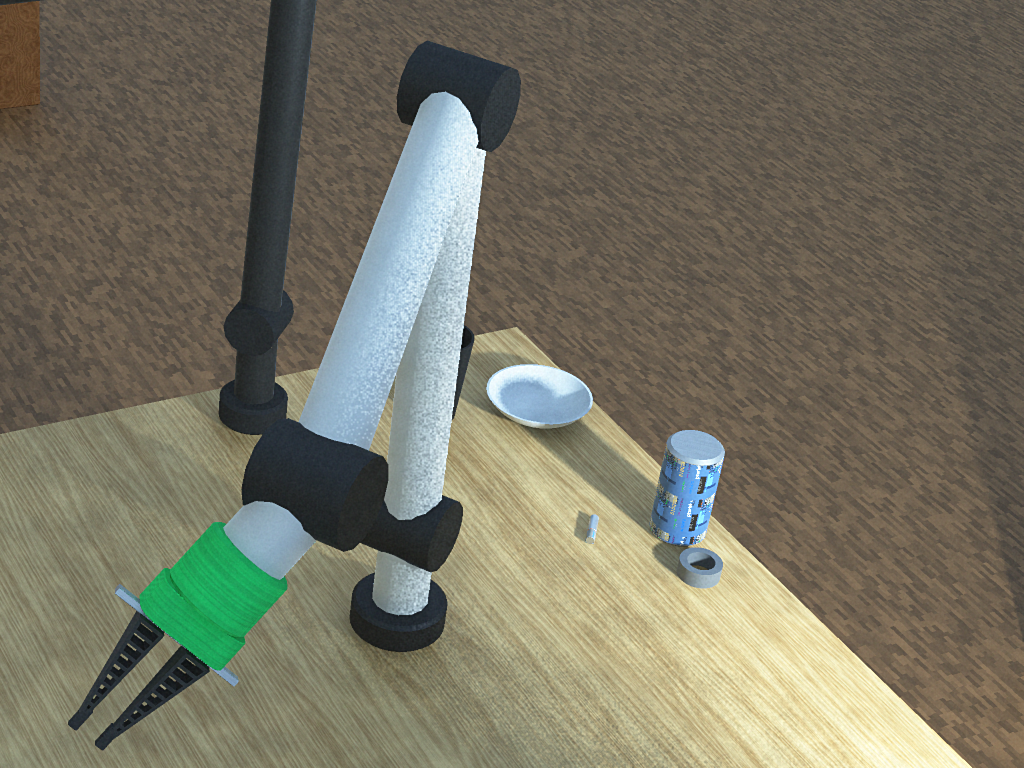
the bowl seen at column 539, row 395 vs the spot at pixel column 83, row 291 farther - the spot at pixel column 83, row 291
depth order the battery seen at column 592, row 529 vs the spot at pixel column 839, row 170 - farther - the spot at pixel column 839, row 170
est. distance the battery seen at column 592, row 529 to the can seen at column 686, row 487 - 0.12 m
